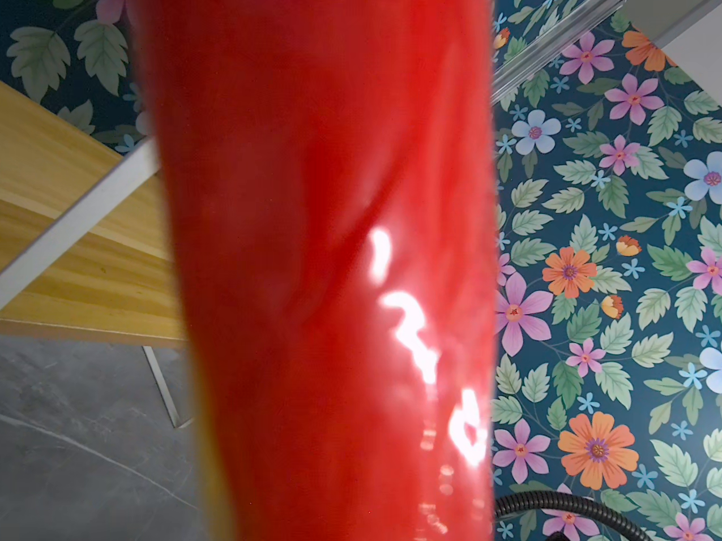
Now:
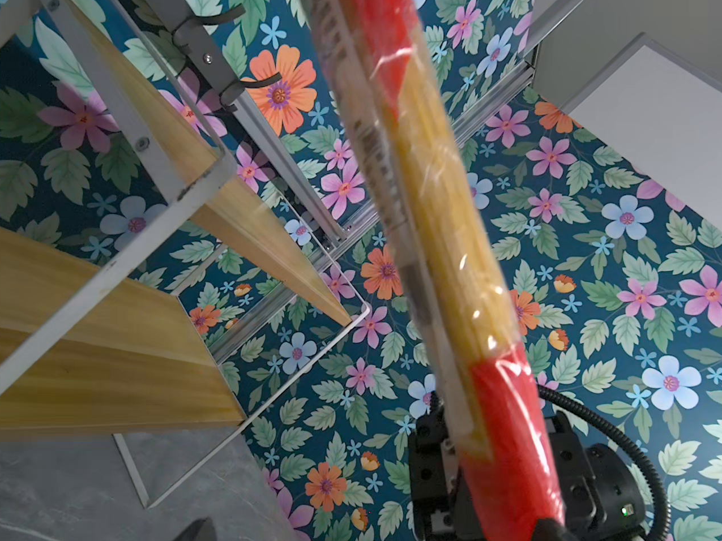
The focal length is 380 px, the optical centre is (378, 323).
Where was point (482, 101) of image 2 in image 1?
[562, 24]
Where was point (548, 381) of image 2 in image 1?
[593, 350]
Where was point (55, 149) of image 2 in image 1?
[90, 20]
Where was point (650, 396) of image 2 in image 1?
[705, 377]
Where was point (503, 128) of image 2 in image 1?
[582, 59]
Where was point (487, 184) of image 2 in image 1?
[554, 125]
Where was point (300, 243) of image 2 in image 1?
hidden
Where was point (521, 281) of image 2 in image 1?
[580, 238]
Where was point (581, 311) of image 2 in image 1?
[643, 278]
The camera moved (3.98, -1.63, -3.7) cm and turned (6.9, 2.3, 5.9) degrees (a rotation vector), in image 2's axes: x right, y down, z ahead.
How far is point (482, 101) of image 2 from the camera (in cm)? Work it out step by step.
Same point in image 1: (562, 24)
Lens distortion: small, but non-square pixels can throw off triangulation
Depth ≈ 83.4 cm
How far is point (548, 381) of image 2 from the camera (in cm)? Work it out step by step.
Same point in image 1: (593, 350)
Lens distortion: small
Without the rotation = (593, 350) rotated by (-6.9, -2.3, -5.9) degrees = (580, 374)
Shift in x = 580 − 548 = 32 px
Pixels from centre = 580 − 378 = 202 px
Depth = (focal length × move right − pixels from centre × move ahead) / shift = (380 × 3.98 − 202 × (-3.7)) / 32 = (1512.4 − (-747.4)) / 32 = 2259.8 / 32 = 70.6 cm
